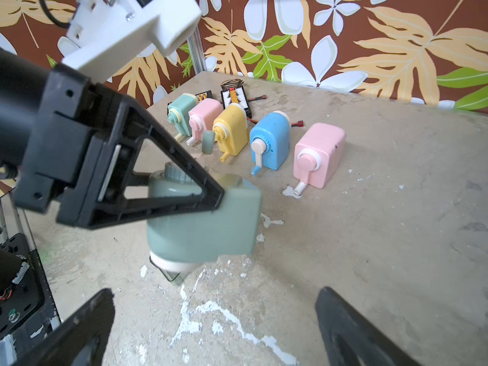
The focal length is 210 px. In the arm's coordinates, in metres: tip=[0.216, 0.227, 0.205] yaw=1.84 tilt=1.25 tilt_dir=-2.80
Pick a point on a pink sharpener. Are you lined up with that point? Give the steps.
Pink sharpener: pixel (319, 148)
Spot straight below the gripper: (252, 359)
Offset right in the picture ≈ 0.133 m
Offset up in the picture ≈ 0.216 m
Picture right, in the arm's axes = (cos(yaw), sin(yaw)) = (cos(1.84), sin(1.84)) = (-0.266, 0.964)
Picture up, in the arm's axes = (-sin(yaw), cos(yaw)) = (-0.964, -0.266)
Move = offset right · picture right + offset up · picture up = 0.133 · (-0.266, 0.964) + 0.216 · (-0.964, -0.266) = (-0.244, 0.071) m
New position = tip + move = (0.216, 0.227) + (-0.244, 0.071) = (-0.028, 0.298) m
Length of the move = √((-0.244)² + 0.071²) = 0.254 m
Lined up (within 0.02 m)? 0.254 ≥ 0.02, so no
